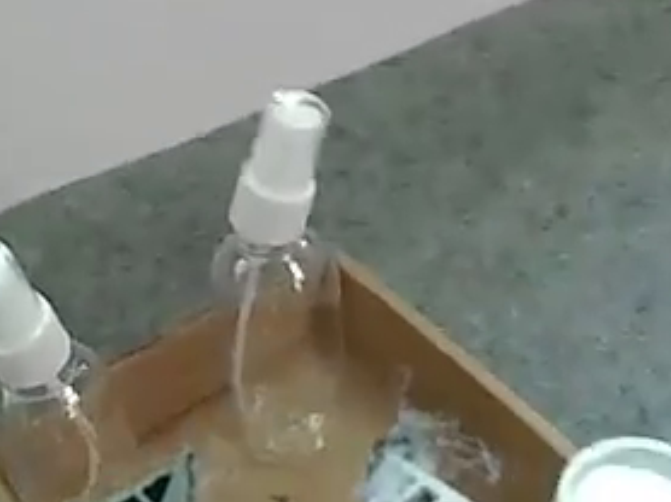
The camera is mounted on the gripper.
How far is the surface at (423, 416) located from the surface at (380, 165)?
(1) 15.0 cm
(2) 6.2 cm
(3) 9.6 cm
1
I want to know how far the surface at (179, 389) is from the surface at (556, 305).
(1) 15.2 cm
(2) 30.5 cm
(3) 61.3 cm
1
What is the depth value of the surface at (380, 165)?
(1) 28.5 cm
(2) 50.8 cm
2
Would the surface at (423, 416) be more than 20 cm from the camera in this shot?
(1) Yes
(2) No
1
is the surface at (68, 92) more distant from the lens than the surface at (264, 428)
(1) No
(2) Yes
2
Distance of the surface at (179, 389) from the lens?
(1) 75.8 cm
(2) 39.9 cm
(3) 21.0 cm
2
